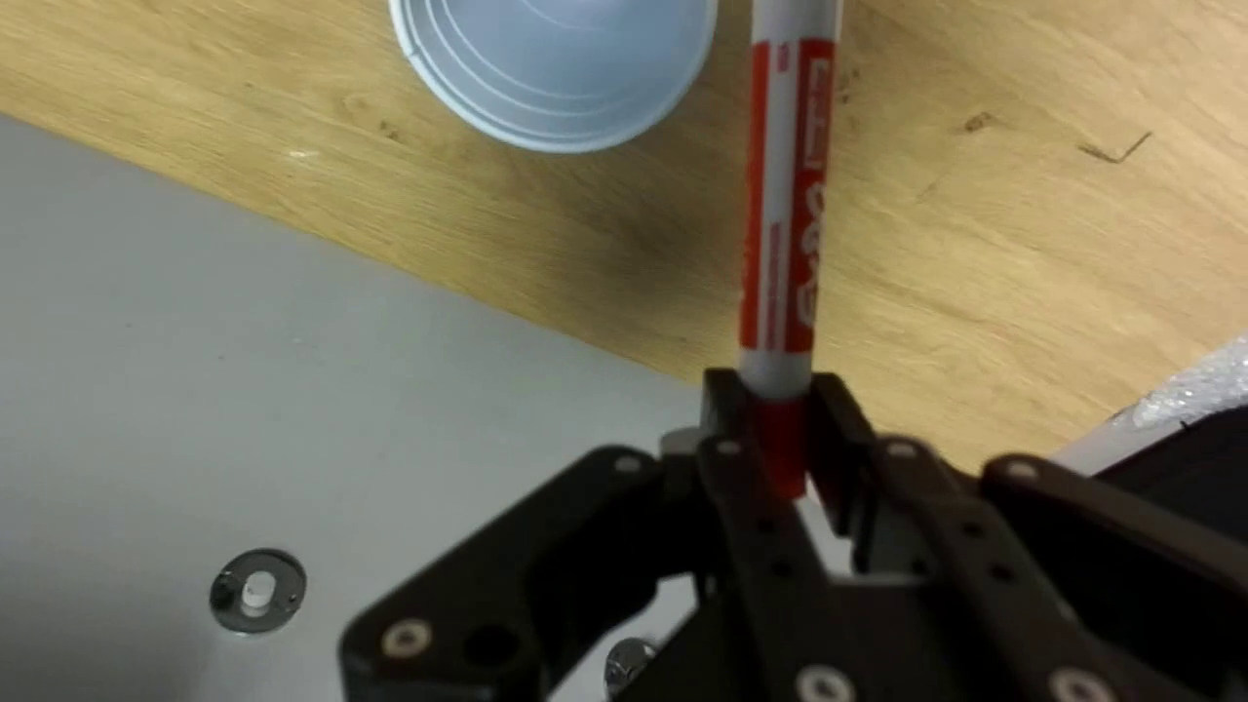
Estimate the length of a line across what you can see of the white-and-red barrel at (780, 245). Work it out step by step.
Physical size: about 1.5 cm
Edge pixels: (744, 243), (819, 249)
Size in pixels = sqrt((819 - 744)^2 + (249 - 243)^2) = 75 px
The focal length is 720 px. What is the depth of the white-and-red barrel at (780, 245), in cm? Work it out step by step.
Depth = focal length * physical size / size in pixels = 720 * 1.5 / 75 = 14.4 cm
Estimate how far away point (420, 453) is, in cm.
73.6
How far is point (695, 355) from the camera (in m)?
0.482
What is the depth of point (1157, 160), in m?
0.361
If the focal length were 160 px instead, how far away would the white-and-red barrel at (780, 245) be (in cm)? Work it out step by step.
Depth = focal length * physical size / size in pixels = 160 * 1.5 / 75 = 3.2 cm
